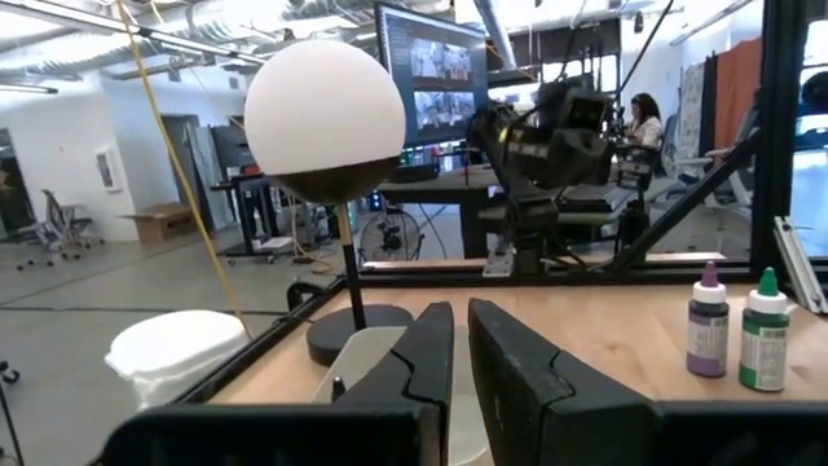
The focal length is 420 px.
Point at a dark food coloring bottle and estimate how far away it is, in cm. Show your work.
Position in the image: (708, 312)
Edge pixels: (706, 375), (710, 262)
Size in the image = sqrt((710 - 706)^2 + (375 - 262)^2) = 113 px
Real size: about 11.8 cm
Distance = focal length * real size / size in the image = 420 * 11.8 / 113 = 43.9 cm
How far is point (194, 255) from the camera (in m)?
5.029
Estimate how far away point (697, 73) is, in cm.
436.7
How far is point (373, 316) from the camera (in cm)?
61.3
